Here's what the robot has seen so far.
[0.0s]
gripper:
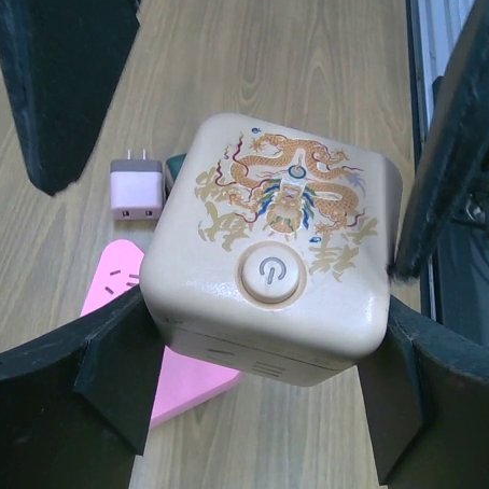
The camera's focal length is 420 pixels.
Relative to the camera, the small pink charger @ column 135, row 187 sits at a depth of 0.335 m.
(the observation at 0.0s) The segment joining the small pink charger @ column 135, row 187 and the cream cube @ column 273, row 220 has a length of 0.263 m.
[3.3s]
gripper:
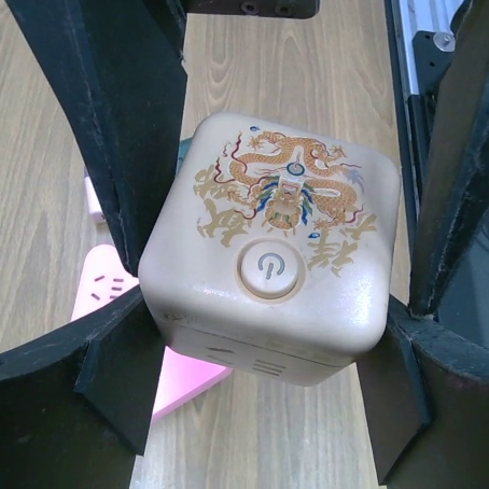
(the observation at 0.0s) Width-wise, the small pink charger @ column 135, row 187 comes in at 0.041 m.
